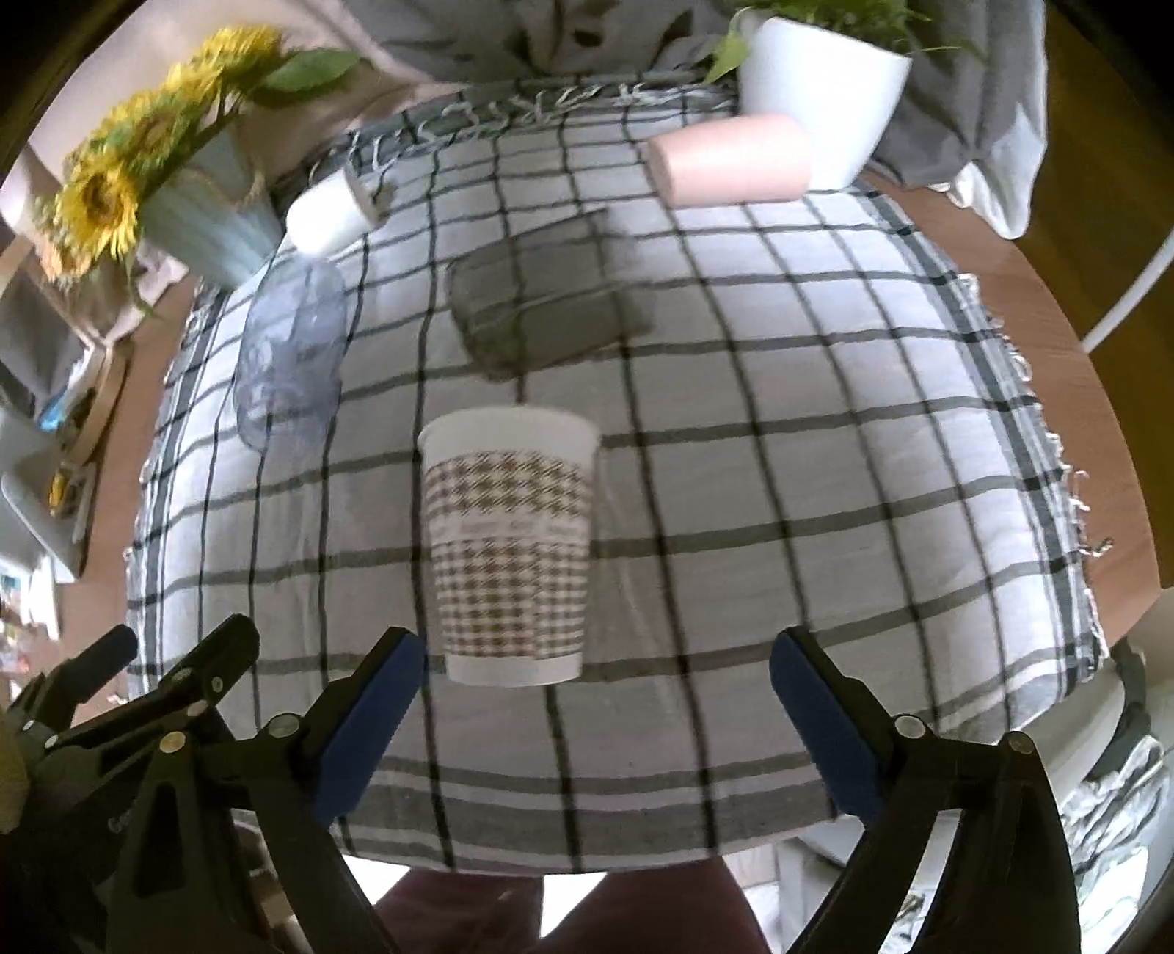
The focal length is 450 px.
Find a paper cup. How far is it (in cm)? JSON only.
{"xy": [513, 543], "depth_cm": 15.1}
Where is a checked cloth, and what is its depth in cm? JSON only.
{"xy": [807, 514], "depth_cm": 19.9}
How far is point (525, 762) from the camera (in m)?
0.175
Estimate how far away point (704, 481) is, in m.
0.209
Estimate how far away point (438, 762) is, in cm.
17.7
